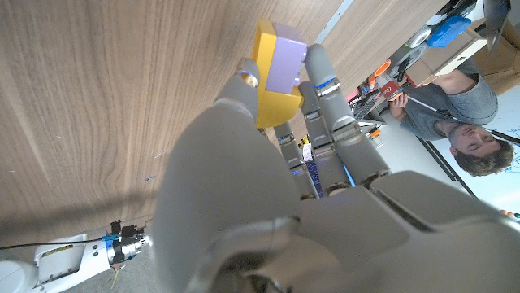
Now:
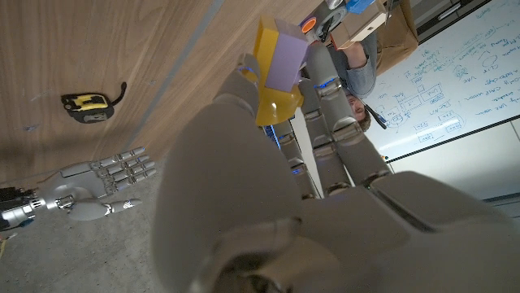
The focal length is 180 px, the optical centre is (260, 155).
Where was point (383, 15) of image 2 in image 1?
[480, 41]
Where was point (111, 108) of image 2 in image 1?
hidden
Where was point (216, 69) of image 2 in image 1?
[291, 120]
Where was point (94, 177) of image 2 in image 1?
hidden
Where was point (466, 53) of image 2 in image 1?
out of view
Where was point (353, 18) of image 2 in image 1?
[435, 53]
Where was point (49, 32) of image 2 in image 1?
[179, 105]
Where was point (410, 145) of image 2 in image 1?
out of view
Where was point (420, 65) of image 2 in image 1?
out of view
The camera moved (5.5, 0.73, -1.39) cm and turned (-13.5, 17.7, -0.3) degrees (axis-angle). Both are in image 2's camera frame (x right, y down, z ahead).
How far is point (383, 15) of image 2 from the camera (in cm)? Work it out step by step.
Match in image 1: (480, 41)
Lens distortion: small, but non-square pixels can throw off triangulation
Depth ≈ 78.0 cm
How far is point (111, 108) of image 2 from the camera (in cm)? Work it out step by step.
Match in image 1: hidden, so can't triangulate
Depth ≈ 37.0 cm
